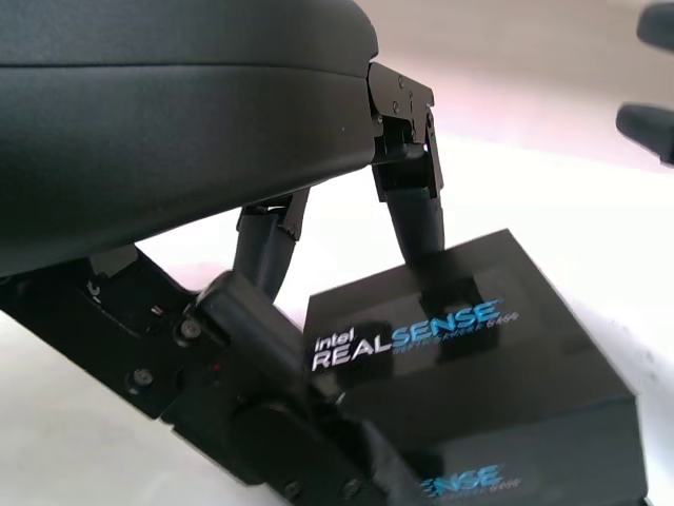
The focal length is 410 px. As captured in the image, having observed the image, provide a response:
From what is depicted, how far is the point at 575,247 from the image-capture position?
35.9 cm

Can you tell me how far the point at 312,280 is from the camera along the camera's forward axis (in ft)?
0.915

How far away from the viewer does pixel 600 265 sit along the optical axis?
1.117 feet

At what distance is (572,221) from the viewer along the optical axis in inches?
15.72

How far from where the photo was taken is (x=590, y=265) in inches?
13.31

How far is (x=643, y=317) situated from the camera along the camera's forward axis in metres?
0.288

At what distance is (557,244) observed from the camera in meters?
0.360

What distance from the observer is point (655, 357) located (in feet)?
0.835

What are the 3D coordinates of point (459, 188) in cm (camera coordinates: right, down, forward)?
(12.9, -6.4, 42.9)

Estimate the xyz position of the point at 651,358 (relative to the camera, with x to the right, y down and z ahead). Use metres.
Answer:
(0.195, 0.068, 0.253)

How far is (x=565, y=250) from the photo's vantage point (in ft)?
1.157

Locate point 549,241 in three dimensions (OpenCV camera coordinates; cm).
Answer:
(18.7, -0.7, 36.1)
